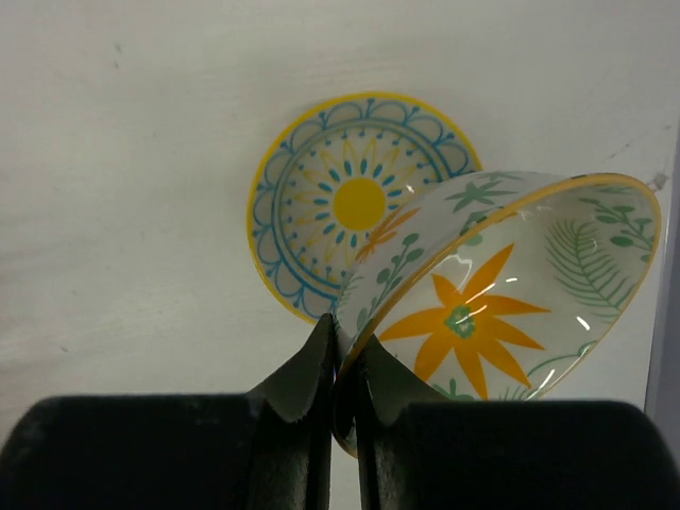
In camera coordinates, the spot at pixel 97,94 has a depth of 21.3cm.
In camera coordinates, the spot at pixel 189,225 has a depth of 24.3cm.
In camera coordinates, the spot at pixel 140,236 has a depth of 24.1cm.
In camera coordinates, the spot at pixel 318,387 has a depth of 8.3cm.
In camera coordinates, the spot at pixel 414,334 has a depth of 17.2cm.
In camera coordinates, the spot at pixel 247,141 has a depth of 23.2cm.
